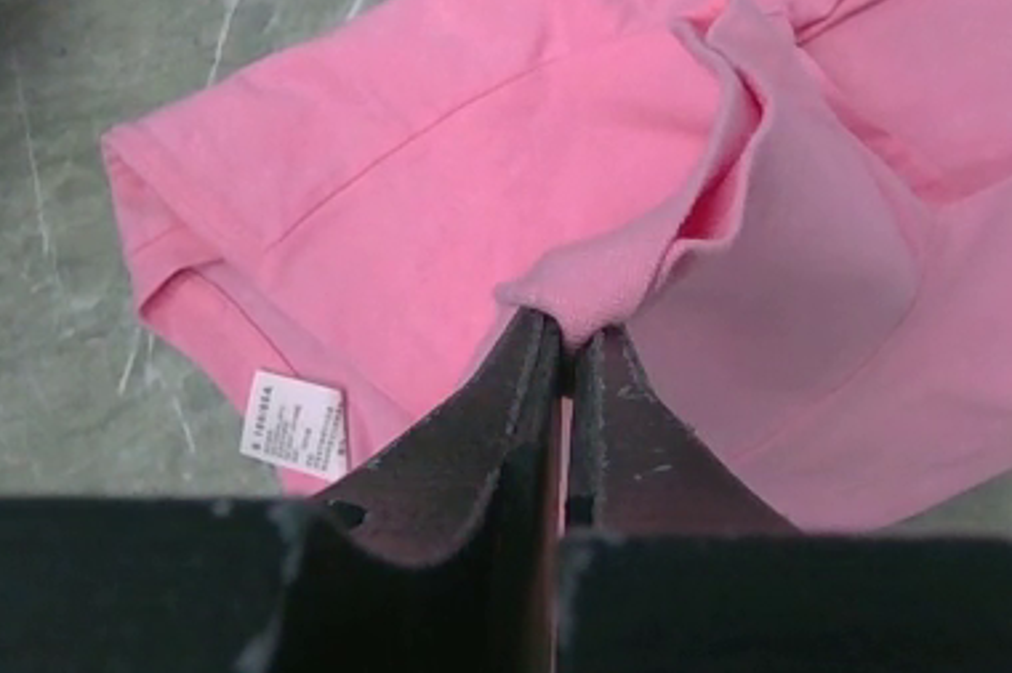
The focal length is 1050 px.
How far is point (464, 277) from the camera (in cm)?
36.5
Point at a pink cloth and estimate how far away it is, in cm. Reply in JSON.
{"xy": [986, 97], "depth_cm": 37.9}
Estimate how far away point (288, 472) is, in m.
0.361
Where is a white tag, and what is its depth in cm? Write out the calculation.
Position in the image: (294, 421)
Endpoints: (245, 411), (348, 439)
Apparent size = sqrt((348 - 245)^2 + (439 - 411)^2) = 107 px
Physical size: about 3.9 cm
Distance from the camera = focal length * physical size / apparent size = 1050 * 3.9 / 107 = 38.3 cm
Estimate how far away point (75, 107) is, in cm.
38.8
